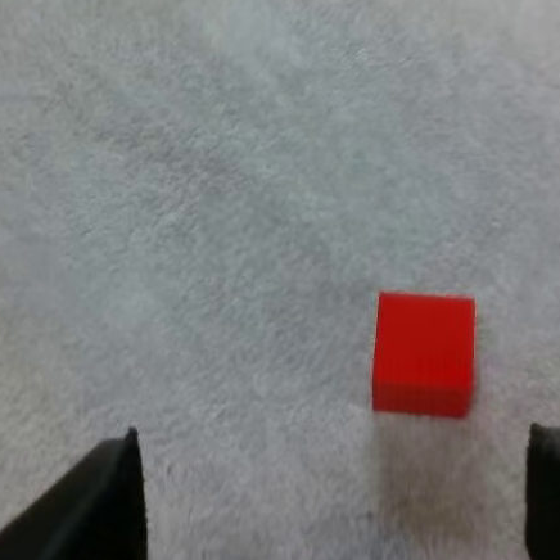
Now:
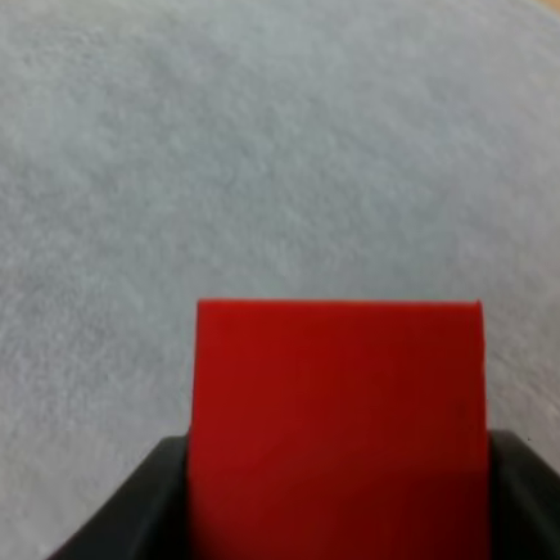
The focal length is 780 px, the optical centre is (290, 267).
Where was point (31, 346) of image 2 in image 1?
[208, 222]
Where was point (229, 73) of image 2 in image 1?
[423, 0]
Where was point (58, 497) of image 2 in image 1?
[219, 360]
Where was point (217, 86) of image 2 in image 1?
[410, 11]
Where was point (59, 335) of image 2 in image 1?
[235, 217]
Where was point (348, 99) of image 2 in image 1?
[540, 37]
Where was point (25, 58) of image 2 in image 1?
out of view
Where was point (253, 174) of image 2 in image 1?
[436, 95]
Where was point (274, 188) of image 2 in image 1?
[456, 111]
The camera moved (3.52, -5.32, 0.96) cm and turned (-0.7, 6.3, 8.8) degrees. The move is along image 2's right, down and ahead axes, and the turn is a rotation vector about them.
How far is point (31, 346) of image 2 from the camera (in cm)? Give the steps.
In image 1: (208, 222)
Lens distortion: small
Without the rotation = (208, 222) rotated by (0.7, -6.3, -8.8) degrees = (113, 232)
Parallax in y = 232 − 346 = -114 px
Pixels from centre = 232 − 267 = -35 px
Depth = (focal length × move down − pixels from centre × move ahead) ÷ parallax = (780 × (-5.32) − (-35) × 0.96) ÷ (-114) = (-4149.6 − (-33.6)) ÷ (-114) = -4116 ÷ (-114) = 36.1 cm
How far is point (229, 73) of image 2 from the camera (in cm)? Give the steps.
In image 1: (423, 0)
Lens distortion: small
Without the rotation = (423, 0) rotated by (0.7, -6.3, -8.8) degrees = (294, -19)
Parallax in y = -19 − 73 = -92 px
Pixels from centre = -19 − 267 = -286 px
Depth = (focal length × move down − pixels from centre × move ahead) ÷ parallax = (780 × (-5.32) − (-286) × 0.96) ÷ (-92) = (-4149.6 − (-274.56)) ÷ (-92) = -3875.04 ÷ (-92) = 42.1 cm
